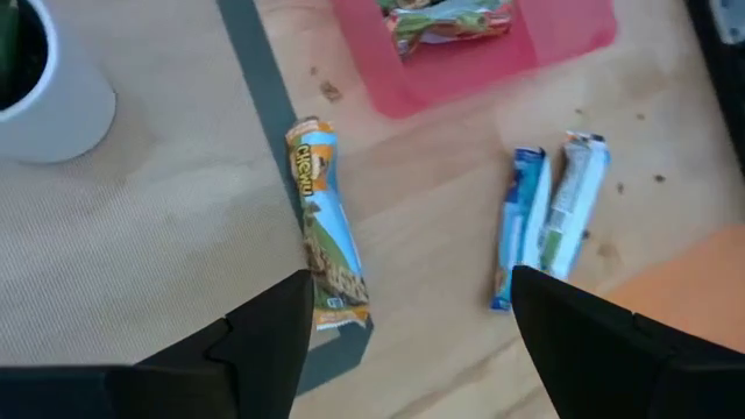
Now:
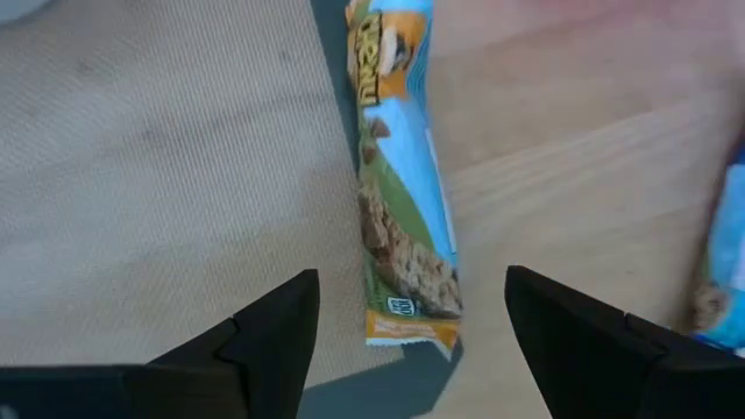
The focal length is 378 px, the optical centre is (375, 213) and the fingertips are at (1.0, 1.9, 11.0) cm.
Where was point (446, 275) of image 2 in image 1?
[357, 281]
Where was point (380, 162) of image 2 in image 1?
[316, 225]
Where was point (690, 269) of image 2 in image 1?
[492, 261]
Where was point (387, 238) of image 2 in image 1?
[323, 265]
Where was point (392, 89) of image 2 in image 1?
[320, 186]
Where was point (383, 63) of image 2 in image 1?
[313, 173]
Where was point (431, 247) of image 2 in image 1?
[348, 267]
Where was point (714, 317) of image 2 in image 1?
[500, 285]
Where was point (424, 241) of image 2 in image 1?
[344, 265]
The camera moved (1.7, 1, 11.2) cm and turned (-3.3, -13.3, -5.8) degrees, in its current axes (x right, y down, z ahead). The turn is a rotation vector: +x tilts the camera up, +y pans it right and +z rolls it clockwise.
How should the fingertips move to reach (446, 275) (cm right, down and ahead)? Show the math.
Match in image 1: (357, 281)
Lens distortion: small
Corrected for the turn = (357, 281) rotated by (3.3, 13.3, 5.8) degrees = (439, 262)
Shift in y = 262 - 275 = -13 px
Pixels from centre = 262 - 213 = 49 px
Depth = (focal length * move down - pixels from centre * move ahead) / shift = (378 * 1 - 49 * 11.2) / (-13) = (378 - 548.8) / (-13) = -170.8 / (-13) = 13.1 cm
Right of the camera = (x - centre x) * depth / focal length = (446 - 375) * 13.1 / 378 = 2.5 cm
Down from the camera = (y - centre y) * depth / focal length = (275 - 213) * 13.1 / 378 = 2.1 cm
From the fingertips = (right, down, depth) - fingertips = (2.5, 2.1, 13.1) - (1.0, 1.9, 11.0) = (1.5, 0.2, 2.1) cm
Between the fingers? no
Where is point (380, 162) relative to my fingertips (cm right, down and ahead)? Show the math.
Match in image 1: (316, 225)
Lens distortion: small
Corrected for the turn = (316, 225) rotated by (3.3, 13.3, 5.8) degrees = (404, 202)
Shift in y = 202 - 162 = 40 px
Pixels from centre = 202 - 213 = -11 px
Depth = (focal length * move down - pixels from centre * move ahead) / shift = (378 * 1 - (-11) * 11.2) / 40 = (378 - (-123.2)) / 40 = 501.2 / 40 = 12.5 cm
Right of the camera = (x - centre x) * depth / focal length = (380 - 375) * 12.5 / 378 = 0.2 cm
Down from the camera = (y - centre y) * depth / focal length = (162 - 213) * 12.5 / 378 = -1.7 cm
From the fingertips = (right, down, depth) - fingertips = (0.2, -1.7, 12.5) - (1.0, 1.9, 11.0) = (-0.8, -3.6, 1.5) cm
Between the fingers? no
